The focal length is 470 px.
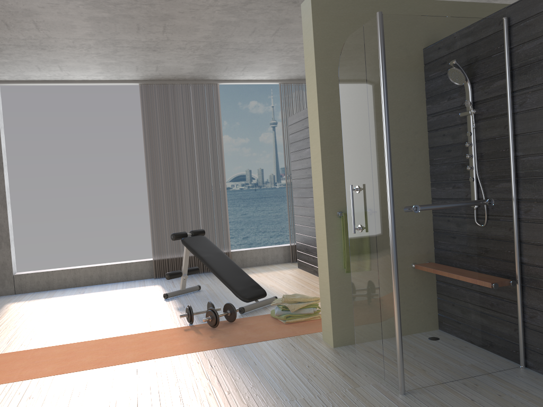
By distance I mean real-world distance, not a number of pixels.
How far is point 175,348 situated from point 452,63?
274 centimetres

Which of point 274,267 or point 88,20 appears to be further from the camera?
point 274,267

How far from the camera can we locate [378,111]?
8.43ft

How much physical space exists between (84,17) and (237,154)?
33.3 metres

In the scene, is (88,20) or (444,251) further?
(88,20)

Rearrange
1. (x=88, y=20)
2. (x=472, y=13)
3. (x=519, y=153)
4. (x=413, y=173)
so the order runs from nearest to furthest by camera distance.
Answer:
1. (x=413, y=173)
2. (x=519, y=153)
3. (x=472, y=13)
4. (x=88, y=20)

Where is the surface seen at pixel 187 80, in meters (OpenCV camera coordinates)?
(-1.19, -1.74, 6.65)

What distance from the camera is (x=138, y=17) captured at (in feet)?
13.7

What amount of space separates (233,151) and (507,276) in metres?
35.2

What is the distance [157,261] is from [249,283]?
2294 millimetres

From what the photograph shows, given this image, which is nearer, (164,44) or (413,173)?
(413,173)

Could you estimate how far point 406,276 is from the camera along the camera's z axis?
101 inches

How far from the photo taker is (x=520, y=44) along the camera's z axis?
8.79ft

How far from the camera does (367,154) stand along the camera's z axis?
273 centimetres

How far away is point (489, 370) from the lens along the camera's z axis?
8.96 ft

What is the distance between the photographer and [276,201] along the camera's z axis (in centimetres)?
3675

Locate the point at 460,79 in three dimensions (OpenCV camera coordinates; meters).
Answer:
(1.06, -0.70, 2.65)

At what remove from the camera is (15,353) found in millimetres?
3735

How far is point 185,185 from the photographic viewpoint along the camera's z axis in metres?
6.70

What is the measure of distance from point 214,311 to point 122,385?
1.15m

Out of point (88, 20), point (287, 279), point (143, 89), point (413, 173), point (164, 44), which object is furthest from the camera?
point (143, 89)

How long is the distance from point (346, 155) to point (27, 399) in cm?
247

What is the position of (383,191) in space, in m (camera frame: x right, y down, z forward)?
(0.62, -0.07, 2.59)
